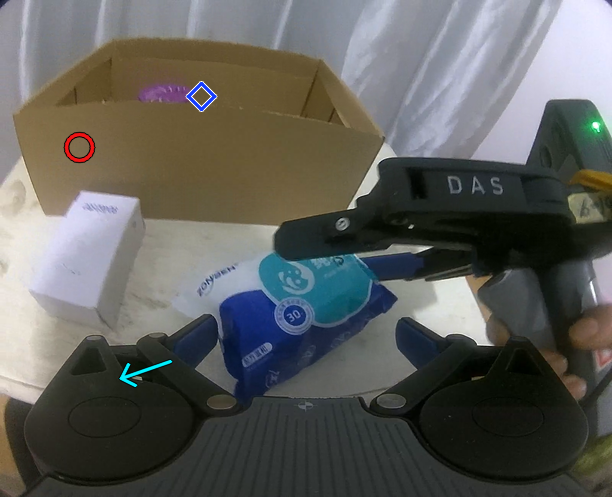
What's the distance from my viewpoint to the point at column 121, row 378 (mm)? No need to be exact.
61 mm
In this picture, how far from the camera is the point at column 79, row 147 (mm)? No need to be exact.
179 mm
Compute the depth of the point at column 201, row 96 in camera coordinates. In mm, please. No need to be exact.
332 mm
